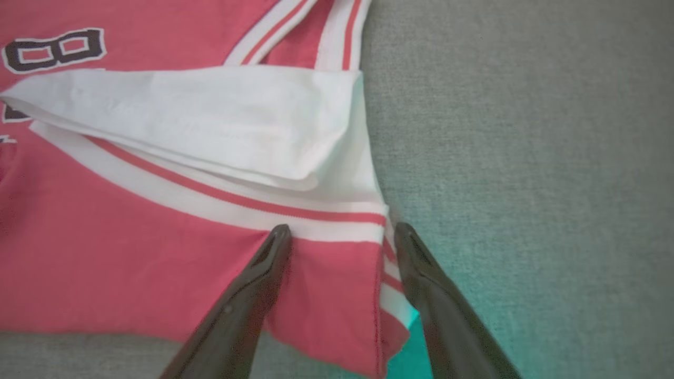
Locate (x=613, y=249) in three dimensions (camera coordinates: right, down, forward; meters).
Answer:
(0.111, 0.016, 0.100)

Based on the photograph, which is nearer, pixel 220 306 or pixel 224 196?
pixel 220 306

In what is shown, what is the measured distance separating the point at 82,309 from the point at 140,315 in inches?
1.00

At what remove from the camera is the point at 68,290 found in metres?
0.099

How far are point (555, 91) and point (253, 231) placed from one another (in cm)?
15.2

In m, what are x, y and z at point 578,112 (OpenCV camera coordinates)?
(0.111, -0.045, 0.115)

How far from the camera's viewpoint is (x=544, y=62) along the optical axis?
12.3 centimetres

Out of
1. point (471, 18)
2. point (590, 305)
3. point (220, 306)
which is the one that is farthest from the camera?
point (471, 18)

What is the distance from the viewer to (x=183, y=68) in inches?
4.87

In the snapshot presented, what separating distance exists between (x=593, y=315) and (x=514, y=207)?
0.163 feet

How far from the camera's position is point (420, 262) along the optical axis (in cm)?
8.4

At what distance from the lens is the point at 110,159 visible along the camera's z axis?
0.370 ft

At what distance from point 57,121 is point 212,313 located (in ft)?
0.402

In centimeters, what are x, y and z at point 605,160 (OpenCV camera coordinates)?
(11.7, -2.2, 10.9)

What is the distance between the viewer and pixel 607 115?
0.115 meters

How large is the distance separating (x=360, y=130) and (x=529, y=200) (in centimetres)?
7.5

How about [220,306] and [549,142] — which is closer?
[220,306]

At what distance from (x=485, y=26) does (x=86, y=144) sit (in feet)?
0.664

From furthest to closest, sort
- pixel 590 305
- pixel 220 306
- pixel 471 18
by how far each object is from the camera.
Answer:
pixel 471 18 → pixel 590 305 → pixel 220 306

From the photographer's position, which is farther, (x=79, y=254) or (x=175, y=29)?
(x=175, y=29)

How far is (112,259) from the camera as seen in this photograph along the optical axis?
10.2cm

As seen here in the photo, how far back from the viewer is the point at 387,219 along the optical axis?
0.331ft

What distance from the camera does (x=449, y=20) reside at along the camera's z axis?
0.429 ft
